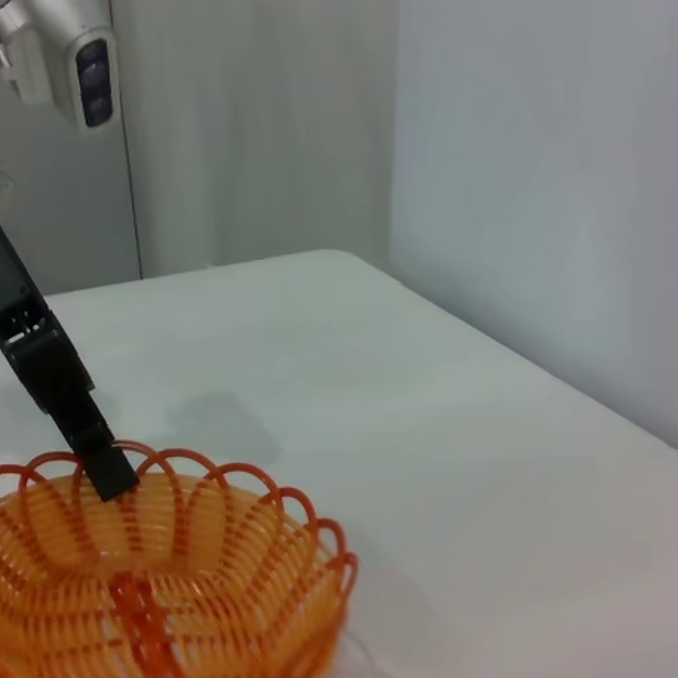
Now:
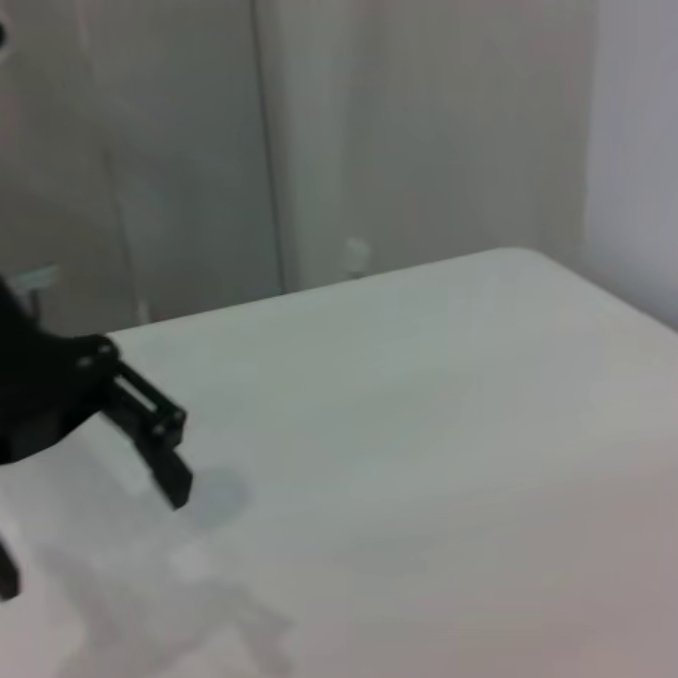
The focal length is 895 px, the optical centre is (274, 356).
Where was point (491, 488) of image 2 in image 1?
[281, 440]
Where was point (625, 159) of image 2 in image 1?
[421, 169]
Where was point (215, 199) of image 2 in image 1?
[76, 220]
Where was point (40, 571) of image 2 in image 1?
out of view
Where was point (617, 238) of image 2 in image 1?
[417, 240]
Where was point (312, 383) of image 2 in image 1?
[131, 358]
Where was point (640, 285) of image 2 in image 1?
[435, 282]
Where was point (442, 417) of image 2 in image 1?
[247, 385]
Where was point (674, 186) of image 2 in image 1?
[458, 191]
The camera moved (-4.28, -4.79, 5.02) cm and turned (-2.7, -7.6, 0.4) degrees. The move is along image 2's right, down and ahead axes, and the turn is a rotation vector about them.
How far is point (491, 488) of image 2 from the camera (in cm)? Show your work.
In image 1: (281, 440)
Lens distortion: small
Without the rotation = (281, 440) rotated by (2.7, 7.6, -0.4) degrees = (401, 398)
Parallax in x = 401 − 491 = -90 px
Pixels from centre = 401 − 274 = 127 px
Depth = (focal length × move right − pixels from centre × move ahead) ÷ parallax = (895 × (-4.28) − 127 × 5.02) ÷ (-90) = (-3830.6 − 637.54) ÷ (-90) = -4468.14 ÷ (-90) = 49.6 cm
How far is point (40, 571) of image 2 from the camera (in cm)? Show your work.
In image 1: out of view, so can't triangulate
Depth ≈ 47.1 cm
